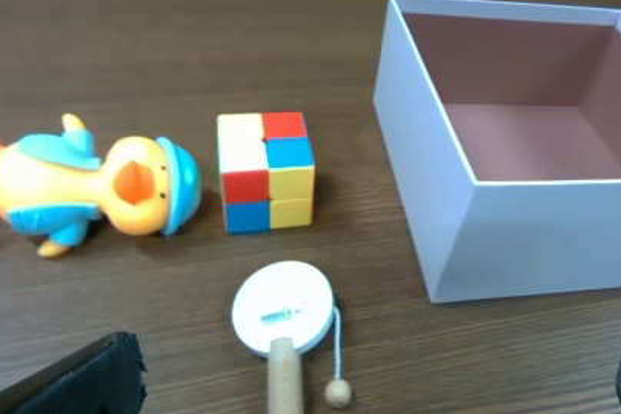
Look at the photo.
Question: What lateral correction lines the TCP up with the two-by-two coloured cube, in meters? Format: JSON Use signs: + is left.
Answer: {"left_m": 0.061}

Question: Tool tip moves 0.08 metres along its heading. Still short of the glossy yellow-and-blue toy afterwards? Format: JSON
Answer: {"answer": true}

Question: Advance the TCP 0.09 metres along its approach direction: would it remain short of the two-by-two coloured cube? Format: JSON
Answer: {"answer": true}

